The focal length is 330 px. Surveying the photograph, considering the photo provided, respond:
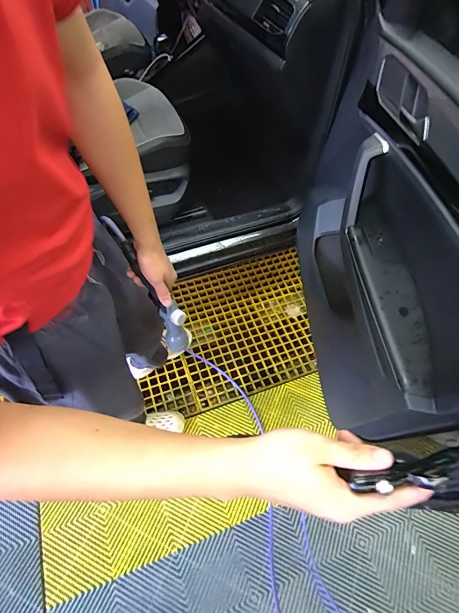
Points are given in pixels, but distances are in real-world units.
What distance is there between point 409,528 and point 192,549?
747 millimetres

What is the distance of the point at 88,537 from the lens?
109.1cm

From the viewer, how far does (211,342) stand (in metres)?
1.503

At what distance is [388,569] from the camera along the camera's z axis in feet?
3.564

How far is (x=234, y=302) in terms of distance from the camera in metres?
1.634

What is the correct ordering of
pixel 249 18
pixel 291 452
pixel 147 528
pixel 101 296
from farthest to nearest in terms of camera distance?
pixel 147 528 → pixel 249 18 → pixel 101 296 → pixel 291 452

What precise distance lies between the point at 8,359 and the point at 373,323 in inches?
23.23

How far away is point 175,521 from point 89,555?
0.286 meters

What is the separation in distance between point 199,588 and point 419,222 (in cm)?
120.7

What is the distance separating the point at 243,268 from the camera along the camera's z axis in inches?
68.90

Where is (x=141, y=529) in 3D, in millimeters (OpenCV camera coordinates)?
(-296, 755, 1115)

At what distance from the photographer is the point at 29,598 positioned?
1.006 metres

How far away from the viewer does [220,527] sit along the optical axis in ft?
3.690

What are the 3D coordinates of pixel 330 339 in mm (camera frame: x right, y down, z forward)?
(252, 82, 820)

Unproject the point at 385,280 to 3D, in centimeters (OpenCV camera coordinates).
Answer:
(29.3, -4.9, 61.9)

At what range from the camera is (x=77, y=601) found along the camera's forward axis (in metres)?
1.019

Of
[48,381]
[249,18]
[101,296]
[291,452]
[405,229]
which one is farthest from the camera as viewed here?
[249,18]

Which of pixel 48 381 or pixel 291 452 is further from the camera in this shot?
pixel 48 381

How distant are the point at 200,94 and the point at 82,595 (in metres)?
1.915

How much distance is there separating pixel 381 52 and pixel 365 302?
519mm

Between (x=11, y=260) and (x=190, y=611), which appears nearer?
(x=11, y=260)

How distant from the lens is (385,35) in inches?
26.39
